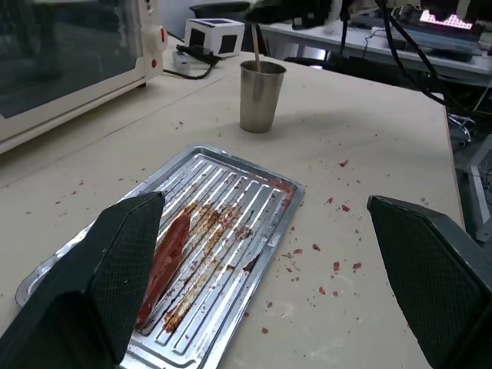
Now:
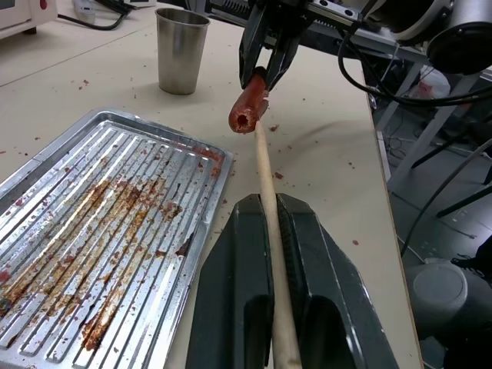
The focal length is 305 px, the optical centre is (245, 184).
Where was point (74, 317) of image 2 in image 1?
[160, 306]
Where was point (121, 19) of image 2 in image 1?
[211, 69]
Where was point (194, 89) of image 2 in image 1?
[270, 128]
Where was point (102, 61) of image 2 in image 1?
[195, 106]
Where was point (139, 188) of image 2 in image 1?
[219, 211]
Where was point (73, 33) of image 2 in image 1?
[174, 84]
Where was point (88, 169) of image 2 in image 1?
[181, 192]
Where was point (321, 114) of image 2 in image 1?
[394, 150]
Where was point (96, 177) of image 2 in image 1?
[187, 199]
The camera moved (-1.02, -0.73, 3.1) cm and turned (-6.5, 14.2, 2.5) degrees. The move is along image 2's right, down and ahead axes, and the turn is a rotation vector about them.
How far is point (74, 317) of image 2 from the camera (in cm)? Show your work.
In image 1: (160, 306)
Lens distortion: small
Without the rotation = (160, 306) rotated by (6.5, -14.2, -2.5) degrees = (81, 283)
Parallax in y = 283 − 317 = -34 px
Pixels from centre = 283 − 184 = 99 px
Depth = (focal length × move down − pixels from centre × move ahead) ÷ parallax = (305 × (-0.73) − 99 × 3.1) ÷ (-34) = (-222.65 − 306.9) ÷ (-34) = -529.55 ÷ (-34) = 15.6 cm
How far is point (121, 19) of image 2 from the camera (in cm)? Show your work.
In image 1: (211, 69)
Lens distortion: small
Without the rotation = (211, 69) rotated by (6.5, -14.2, -2.5) degrees = (120, 22)
Parallax in y = 22 − 19 = 3 px, too small to triangulate
Depth by eye ≈ 56.8 cm
